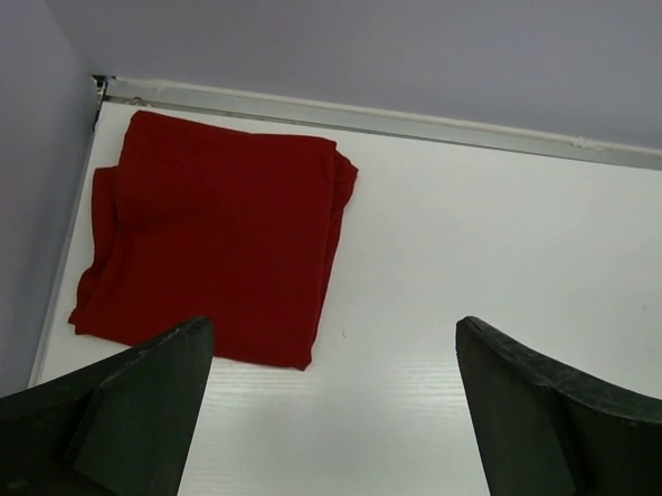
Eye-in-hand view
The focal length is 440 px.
The off-center distance of the red cloth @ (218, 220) from the gripper centerline is twelve centimetres to the left.
Depth-wise, along the approach, the red cloth lies in front of the fingers by twenty-three centimetres.
